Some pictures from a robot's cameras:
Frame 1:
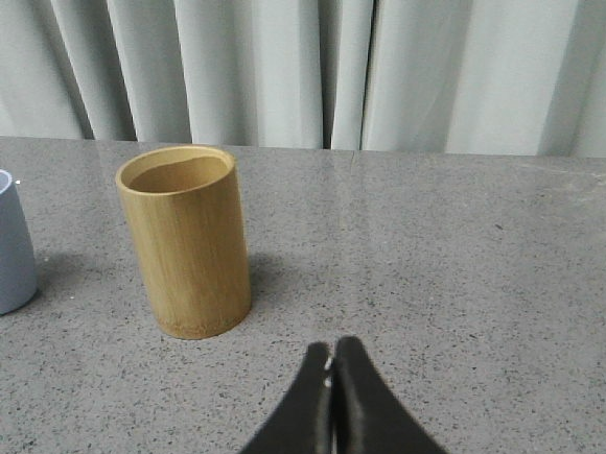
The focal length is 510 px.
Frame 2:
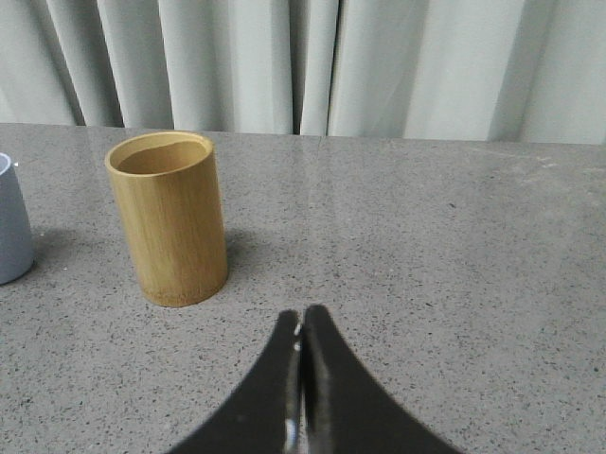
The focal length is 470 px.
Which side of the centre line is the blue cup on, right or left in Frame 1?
left
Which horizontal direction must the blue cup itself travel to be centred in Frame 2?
right
